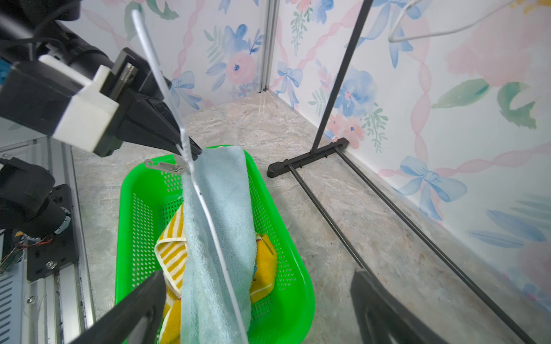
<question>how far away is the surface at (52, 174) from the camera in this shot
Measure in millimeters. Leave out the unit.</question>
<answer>478</answer>
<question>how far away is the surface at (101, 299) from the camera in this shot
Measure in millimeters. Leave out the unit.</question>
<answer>332</answer>
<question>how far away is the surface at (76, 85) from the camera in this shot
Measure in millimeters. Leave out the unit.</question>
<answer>120</answer>
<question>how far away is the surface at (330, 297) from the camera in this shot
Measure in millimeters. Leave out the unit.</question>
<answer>374</answer>
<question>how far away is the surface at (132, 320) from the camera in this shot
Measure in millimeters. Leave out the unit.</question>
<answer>70</answer>
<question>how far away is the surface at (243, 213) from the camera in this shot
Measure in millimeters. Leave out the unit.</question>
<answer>354</answer>
